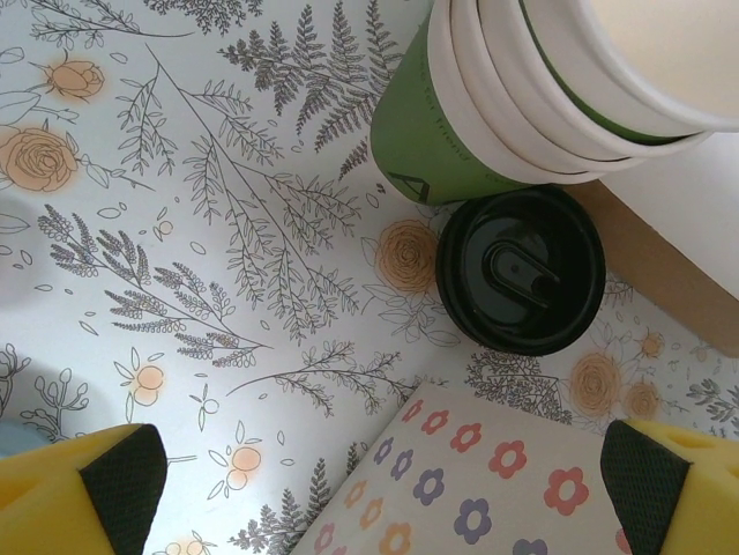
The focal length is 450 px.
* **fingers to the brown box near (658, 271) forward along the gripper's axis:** 16.7 centimeters
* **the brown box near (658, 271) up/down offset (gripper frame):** Down: 3.8 centimeters
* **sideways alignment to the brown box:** Right: 16.4 centimeters
